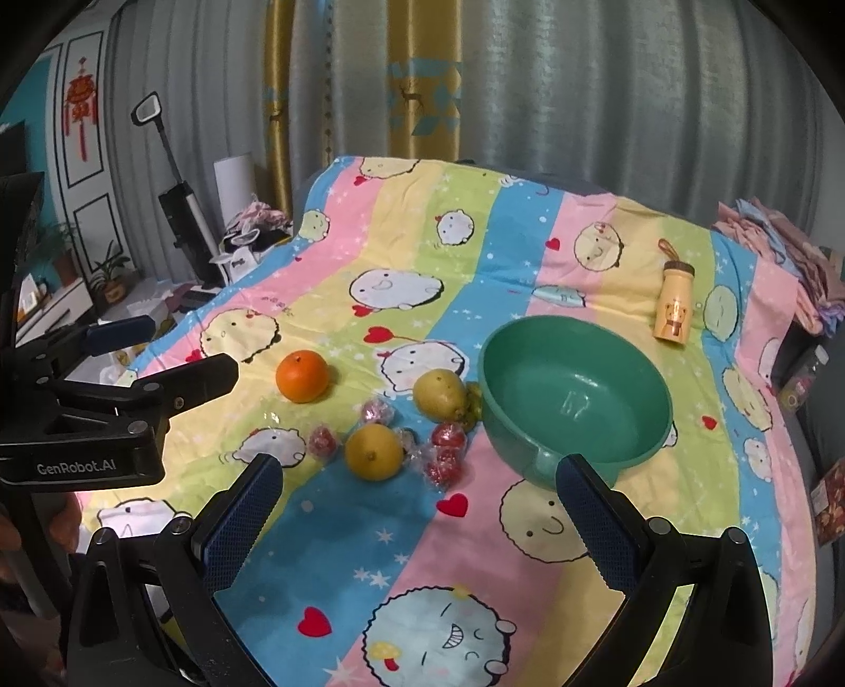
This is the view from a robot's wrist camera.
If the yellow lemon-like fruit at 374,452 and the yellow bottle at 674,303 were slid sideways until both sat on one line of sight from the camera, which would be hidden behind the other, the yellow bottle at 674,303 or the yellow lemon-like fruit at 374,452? the yellow bottle
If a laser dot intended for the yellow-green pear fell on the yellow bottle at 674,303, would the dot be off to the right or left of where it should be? right
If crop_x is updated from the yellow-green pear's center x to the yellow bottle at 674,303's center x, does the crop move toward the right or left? right
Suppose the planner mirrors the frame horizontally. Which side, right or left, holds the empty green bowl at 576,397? left
